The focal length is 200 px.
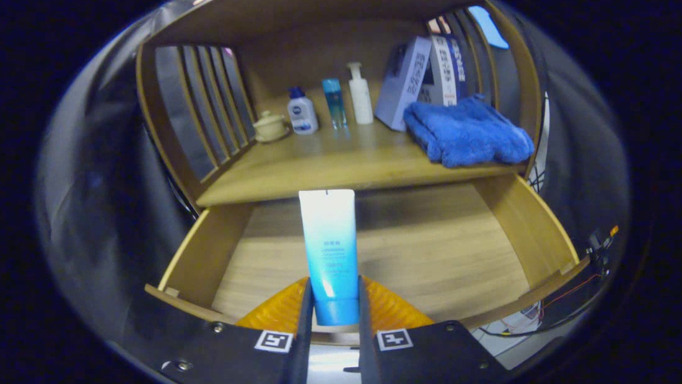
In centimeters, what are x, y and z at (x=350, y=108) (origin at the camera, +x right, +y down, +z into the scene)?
(2.5, -25.1, 48.9)

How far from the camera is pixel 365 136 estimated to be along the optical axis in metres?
0.392

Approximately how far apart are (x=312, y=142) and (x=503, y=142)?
35.1 centimetres

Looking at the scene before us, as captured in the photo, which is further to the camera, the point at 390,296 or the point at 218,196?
the point at 218,196

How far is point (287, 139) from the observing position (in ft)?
1.514

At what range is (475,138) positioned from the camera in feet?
0.673

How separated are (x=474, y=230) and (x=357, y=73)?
0.441m

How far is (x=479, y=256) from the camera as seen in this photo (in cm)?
23.3

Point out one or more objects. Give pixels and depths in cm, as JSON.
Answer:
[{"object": "blue tube", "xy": [329, 251], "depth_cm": 12.7}, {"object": "open drawer", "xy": [432, 251], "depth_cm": 26.5}, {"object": "blue towel", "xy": [466, 133], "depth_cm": 21.0}]

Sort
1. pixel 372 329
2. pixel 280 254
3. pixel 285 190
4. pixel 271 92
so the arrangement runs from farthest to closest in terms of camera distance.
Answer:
pixel 271 92
pixel 280 254
pixel 285 190
pixel 372 329

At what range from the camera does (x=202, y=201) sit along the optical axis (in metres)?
0.273

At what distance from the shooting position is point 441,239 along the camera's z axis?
279 mm

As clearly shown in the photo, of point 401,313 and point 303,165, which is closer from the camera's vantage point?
point 401,313

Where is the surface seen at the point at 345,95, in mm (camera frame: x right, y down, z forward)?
(14, -285, 471)

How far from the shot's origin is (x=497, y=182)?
26.5cm

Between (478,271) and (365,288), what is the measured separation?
0.205 m

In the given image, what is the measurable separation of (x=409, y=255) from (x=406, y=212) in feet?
0.334

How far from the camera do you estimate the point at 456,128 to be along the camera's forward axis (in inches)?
8.63
